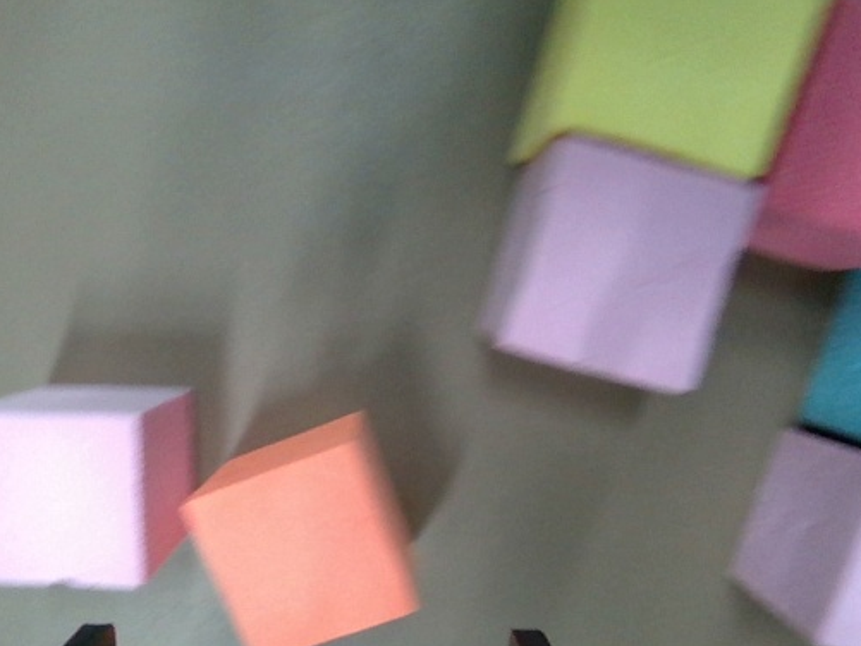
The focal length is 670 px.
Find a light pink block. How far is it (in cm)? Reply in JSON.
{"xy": [818, 559], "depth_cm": 22.7}
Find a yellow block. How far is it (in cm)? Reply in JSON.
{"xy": [688, 78], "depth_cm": 18.9}
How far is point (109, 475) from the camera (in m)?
0.22
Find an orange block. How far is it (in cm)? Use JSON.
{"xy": [299, 530], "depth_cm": 21.9}
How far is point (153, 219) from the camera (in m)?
0.26
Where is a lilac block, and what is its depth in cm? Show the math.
Location: (622, 241)
Edge pixels: (588, 373), (649, 155)
Apparent size = √((649 − 588)² + (373 − 155)²) = 226 px
Real size ≈ 6.5 cm
Distance from the camera = focal length × real size ÷ apparent size = 670 × 6.5 ÷ 226 = 19.3 cm
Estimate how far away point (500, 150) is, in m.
0.25
